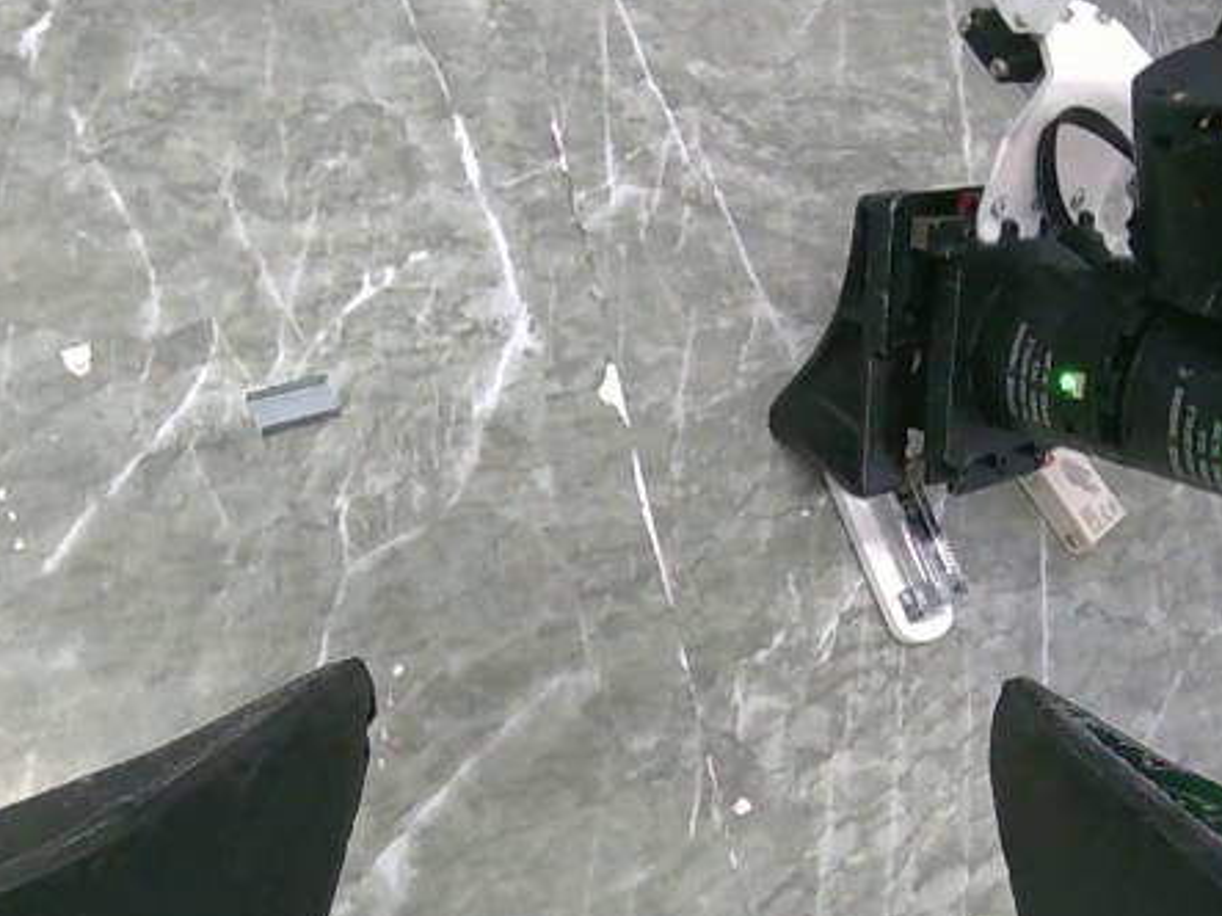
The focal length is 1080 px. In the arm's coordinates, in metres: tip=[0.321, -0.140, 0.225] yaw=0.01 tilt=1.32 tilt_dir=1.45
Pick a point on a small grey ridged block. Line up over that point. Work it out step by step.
Small grey ridged block: at (304, 401)
Going straight down, the gripper lands at: (382, 873)
Error right in the picture: about -0.047 m
Error up in the picture: about 0.147 m
Picture right, in the arm's axes = (cos(yaw), sin(yaw)) = (cos(0.01), sin(0.01)) = (1.000, 0.010)
Picture up, in the arm's axes = (-sin(yaw), cos(yaw)) = (-0.010, 1.000)
Move = error right * picture right + error up * picture up = -0.047 * (1.000, 0.010) + 0.147 * (-0.010, 1.000) = (-0.048, 0.147) m
Goal = tip + move = (0.321, -0.140) + (-0.048, 0.147) = (0.273, 0.007) m
Length of the move = sqrt((-0.048)^2 + 0.147^2) = 0.155 m
Already lined up (within 0.02 m)? 0.155 >= 0.02, so no
